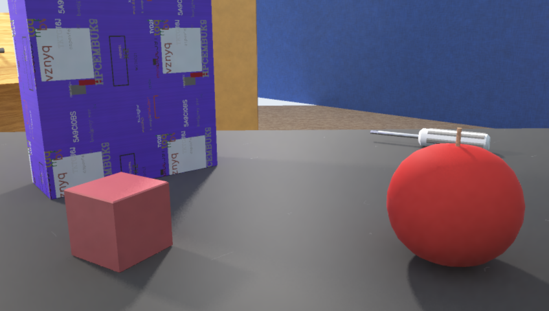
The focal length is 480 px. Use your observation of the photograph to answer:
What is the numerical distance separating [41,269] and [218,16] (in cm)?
248.6

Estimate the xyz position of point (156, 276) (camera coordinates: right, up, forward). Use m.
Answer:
(-0.065, -0.068, 0.269)

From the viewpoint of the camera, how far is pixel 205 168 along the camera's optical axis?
0.479 meters

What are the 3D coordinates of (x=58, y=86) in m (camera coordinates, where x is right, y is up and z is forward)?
(-0.170, 0.054, 0.380)

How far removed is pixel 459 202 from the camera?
0.802 ft

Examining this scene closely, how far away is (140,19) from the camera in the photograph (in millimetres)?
410

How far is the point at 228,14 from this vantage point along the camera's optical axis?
261.8 centimetres

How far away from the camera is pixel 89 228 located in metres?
0.279

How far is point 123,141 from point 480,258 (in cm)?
30.0

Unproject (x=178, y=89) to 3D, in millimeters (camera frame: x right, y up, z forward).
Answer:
(-89, 61, 445)

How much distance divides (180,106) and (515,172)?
324 mm

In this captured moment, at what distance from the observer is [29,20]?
358 millimetres

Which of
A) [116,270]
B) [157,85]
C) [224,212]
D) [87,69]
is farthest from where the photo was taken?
[157,85]

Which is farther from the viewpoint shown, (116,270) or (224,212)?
(224,212)

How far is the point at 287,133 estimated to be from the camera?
64.2 centimetres

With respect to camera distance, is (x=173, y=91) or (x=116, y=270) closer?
(x=116, y=270)

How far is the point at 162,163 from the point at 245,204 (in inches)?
4.38

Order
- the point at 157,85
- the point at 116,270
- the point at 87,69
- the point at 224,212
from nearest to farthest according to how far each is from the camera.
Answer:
the point at 116,270 → the point at 224,212 → the point at 87,69 → the point at 157,85

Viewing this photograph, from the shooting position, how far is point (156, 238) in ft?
0.964

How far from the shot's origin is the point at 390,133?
579 mm

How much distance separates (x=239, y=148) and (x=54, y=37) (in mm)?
245

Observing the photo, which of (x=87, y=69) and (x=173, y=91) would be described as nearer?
(x=87, y=69)

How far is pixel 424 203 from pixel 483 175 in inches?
1.30
